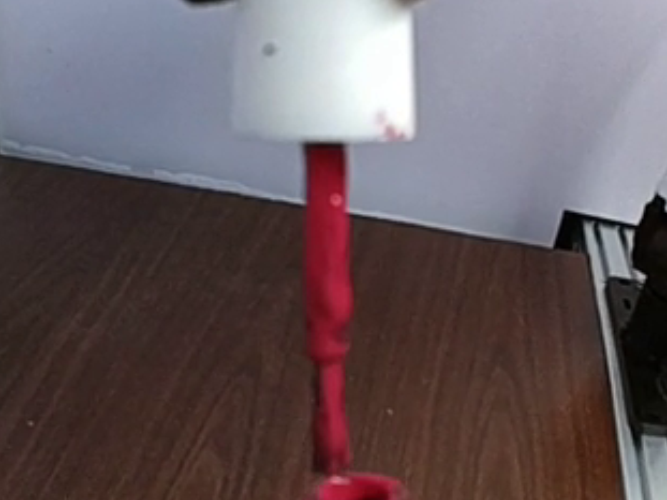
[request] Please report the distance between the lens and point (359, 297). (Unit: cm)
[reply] 62.0 centimeters
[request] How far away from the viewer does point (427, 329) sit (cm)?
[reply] 59.2 centimeters
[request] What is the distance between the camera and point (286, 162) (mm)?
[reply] 793 millimeters
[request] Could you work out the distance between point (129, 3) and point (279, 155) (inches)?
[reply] 9.3 inches
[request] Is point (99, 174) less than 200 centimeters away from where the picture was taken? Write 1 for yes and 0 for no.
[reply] 1
